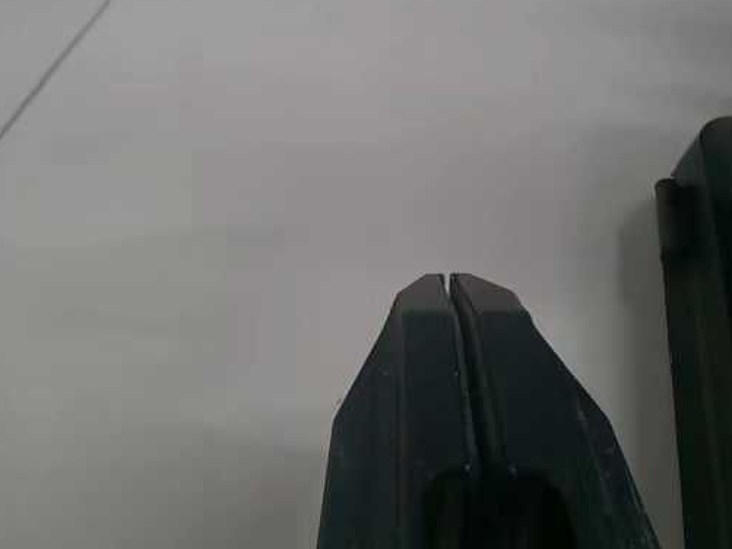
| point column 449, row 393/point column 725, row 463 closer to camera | Point column 449, row 393 |
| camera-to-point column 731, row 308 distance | 12.6 cm |
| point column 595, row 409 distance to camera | 6.3 cm |
